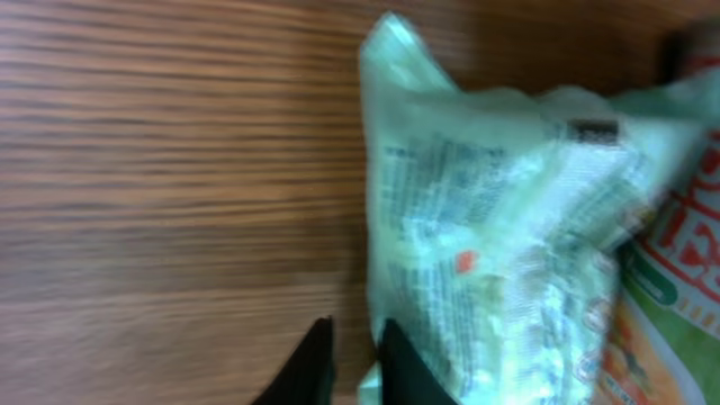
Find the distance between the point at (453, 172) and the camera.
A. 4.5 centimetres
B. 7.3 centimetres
B

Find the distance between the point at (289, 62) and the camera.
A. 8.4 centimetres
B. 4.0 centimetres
A

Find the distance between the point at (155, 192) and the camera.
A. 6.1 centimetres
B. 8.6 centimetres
B

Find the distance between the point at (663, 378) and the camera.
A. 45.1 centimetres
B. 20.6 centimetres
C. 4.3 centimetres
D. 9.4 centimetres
D

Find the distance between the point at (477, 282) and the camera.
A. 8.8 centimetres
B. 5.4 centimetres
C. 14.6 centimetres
A

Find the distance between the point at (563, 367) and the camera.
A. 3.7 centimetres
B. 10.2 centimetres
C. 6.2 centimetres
B

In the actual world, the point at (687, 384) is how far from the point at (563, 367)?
2.7 centimetres

